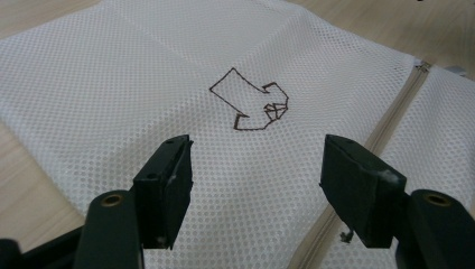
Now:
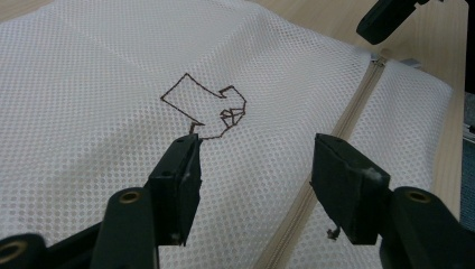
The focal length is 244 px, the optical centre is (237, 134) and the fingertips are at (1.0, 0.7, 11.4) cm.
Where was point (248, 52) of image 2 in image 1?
[290, 51]
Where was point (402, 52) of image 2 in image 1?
[447, 59]
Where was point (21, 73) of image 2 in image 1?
[84, 59]
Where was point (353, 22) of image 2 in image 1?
[395, 28]
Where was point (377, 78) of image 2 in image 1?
[420, 83]
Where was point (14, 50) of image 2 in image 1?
[78, 39]
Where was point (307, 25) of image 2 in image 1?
[348, 28]
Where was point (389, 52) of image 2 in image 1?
[433, 58]
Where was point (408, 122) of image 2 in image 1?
[451, 128]
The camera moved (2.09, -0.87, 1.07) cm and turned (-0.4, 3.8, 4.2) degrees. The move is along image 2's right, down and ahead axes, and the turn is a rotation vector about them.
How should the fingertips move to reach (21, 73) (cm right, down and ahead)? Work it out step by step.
In image 1: (84, 59)
Lens distortion: small
Corrected for the turn = (84, 59) rotated by (0.4, -3.8, -4.2) degrees = (55, 66)
Parallax in x = 55 − 21 = 34 px
Pixels from centre = 55 − 237 = -182 px
Depth = (focal length × move right − pixels from centre × move ahead) / parallax = (244 × 2.09 − (-182) × 1.07) / 34 = (509.96 − (-194.74)) / 34 = 704.7 / 34 = 20.7 cm
Right of the camera ≈ -18.5 cm
Down from the camera ≈ -5.3 cm
From the fingertips = (right, down, depth) − fingertips = (-18.5, -5.3, 20.7) − (1.0, 0.7, 11.4) = (-19.5, -6.0, 9.3) cm
Is that point where the fingertips would close? no
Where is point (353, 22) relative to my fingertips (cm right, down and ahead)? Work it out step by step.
In image 1: (395, 28)
Lens distortion: small
Corrected for the turn = (395, 28) rotated by (0.4, -3.8, -4.2) degrees = (366, 20)
Parallax in x = 366 − 353 = 13 px
Pixels from centre = 366 − 237 = 129 px
Depth = (focal length × move right − pixels from centre × move ahead) / parallax = (244 × 2.09 − 129 × 1.07) / 13 = (509.96 − 138.03) / 13 = 371.93 / 13 = 28.6 cm
Right of the camera = (x − centre x) × depth / focal length = (353 − 237) × 28.6 / 244 = 13.6 cm
Down from the camera = (y − centre y) × depth / focal length = (22 − 134) × 28.6 / 244 = -13.1 cm
From the fingertips = (right, down, depth) − fingertips = (13.6, -13.1, 28.6) − (1.0, 0.7, 11.4) = (12.6, -13.8, 17.2) cm
Is that point where the fingertips would close? no
